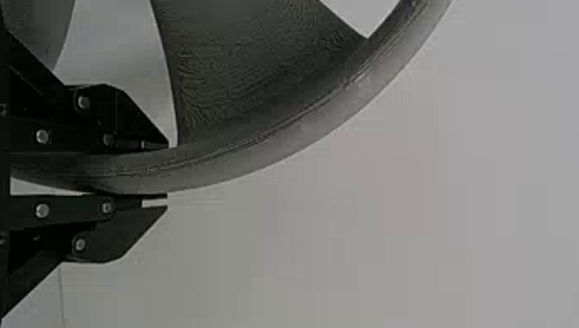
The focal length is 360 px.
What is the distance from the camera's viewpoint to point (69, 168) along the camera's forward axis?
12.5 centimetres

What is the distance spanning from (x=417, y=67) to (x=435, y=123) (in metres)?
0.055

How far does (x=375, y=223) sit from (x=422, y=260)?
58 millimetres

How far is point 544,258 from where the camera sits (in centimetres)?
32.7

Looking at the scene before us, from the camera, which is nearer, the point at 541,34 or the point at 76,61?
the point at 541,34

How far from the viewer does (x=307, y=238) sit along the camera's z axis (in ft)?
1.132

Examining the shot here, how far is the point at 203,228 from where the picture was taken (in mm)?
354

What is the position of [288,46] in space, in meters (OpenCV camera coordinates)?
(0.000, -0.045, 0.141)

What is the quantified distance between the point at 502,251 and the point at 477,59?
18.5 cm

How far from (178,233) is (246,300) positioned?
93 mm

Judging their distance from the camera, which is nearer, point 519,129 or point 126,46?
point 519,129

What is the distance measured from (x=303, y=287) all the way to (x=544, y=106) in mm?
286

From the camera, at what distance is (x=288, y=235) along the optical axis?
34.7 cm

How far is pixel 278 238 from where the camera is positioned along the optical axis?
34.8 cm

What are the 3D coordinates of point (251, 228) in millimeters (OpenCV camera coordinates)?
(-36, 62, 350)

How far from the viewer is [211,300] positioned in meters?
0.353

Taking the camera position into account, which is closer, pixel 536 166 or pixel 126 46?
pixel 536 166

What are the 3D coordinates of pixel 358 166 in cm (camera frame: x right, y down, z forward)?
(6.6, 0.2, 34.0)

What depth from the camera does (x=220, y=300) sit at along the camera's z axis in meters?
0.352

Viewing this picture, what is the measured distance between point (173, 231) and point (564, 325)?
0.389 m

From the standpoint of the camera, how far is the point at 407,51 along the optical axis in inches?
4.69
